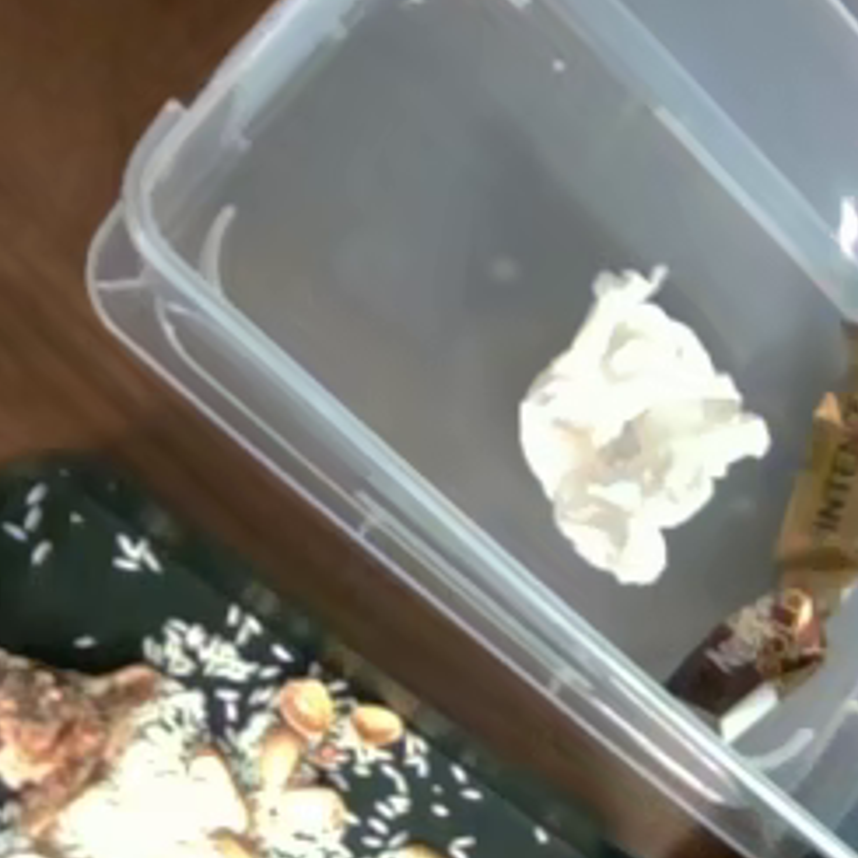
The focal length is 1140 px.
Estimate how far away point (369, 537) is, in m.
0.36
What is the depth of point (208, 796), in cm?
34.1
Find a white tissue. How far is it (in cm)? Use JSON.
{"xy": [635, 421], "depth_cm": 34.7}
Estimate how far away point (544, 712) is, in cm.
38.3
